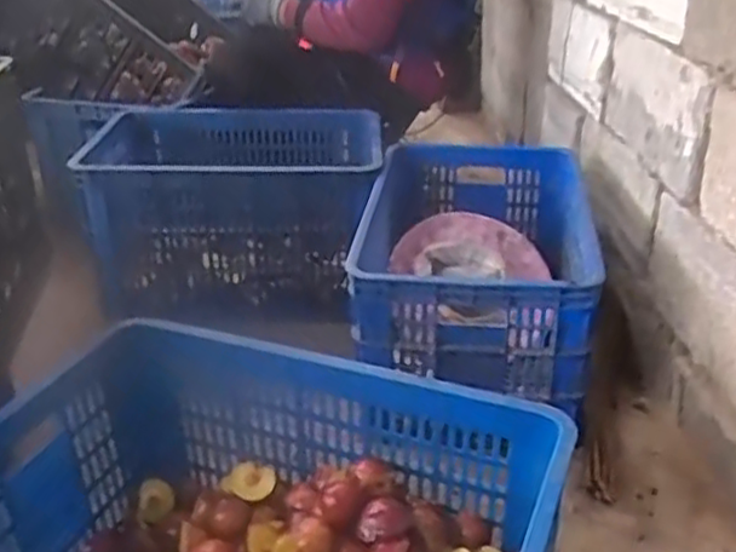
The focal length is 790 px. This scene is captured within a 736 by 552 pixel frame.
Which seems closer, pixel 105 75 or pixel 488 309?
pixel 488 309

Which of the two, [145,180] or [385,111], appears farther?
[385,111]

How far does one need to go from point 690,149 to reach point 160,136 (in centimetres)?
109.8

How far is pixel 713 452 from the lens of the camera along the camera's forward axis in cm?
110.4

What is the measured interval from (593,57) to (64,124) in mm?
1176

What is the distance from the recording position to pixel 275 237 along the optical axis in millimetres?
1467

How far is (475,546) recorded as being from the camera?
2.752 ft

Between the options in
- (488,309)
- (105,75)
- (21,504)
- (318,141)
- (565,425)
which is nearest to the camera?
(565,425)

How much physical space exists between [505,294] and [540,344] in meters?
0.099

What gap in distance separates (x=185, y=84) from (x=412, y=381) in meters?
1.350

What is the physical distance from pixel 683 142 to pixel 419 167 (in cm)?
54.6

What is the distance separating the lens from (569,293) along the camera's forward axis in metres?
1.020

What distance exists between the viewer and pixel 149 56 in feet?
6.292

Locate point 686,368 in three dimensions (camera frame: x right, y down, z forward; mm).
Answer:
(457, 133, 1113)

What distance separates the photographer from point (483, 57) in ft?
8.283

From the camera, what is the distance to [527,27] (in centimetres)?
203.4

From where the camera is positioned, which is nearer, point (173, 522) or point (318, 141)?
point (173, 522)

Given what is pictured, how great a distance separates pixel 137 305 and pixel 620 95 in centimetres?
97.4

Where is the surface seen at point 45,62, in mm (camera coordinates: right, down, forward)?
(-769, -510, 1942)

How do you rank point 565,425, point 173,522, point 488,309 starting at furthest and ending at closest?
point 488,309
point 173,522
point 565,425

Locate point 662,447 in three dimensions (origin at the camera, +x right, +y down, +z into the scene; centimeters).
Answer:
(43.7, 25.4, 115.4)

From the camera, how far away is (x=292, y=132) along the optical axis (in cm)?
172.0

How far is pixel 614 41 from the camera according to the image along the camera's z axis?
4.416 feet
